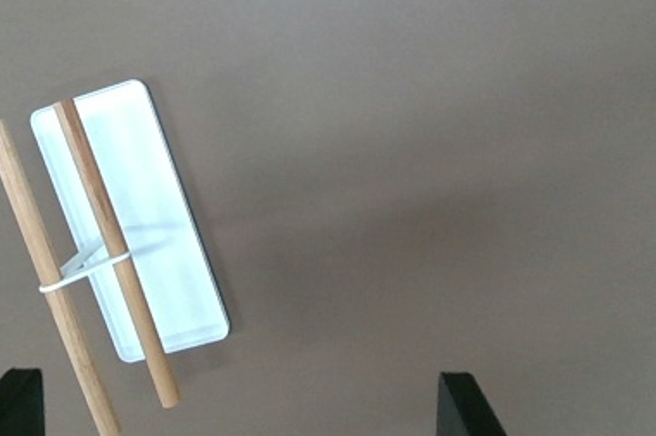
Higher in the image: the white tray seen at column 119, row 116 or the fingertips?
The white tray seen at column 119, row 116.
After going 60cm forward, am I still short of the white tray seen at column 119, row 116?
no
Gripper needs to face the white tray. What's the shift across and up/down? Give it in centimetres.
12.9cm left and 4.1cm up.
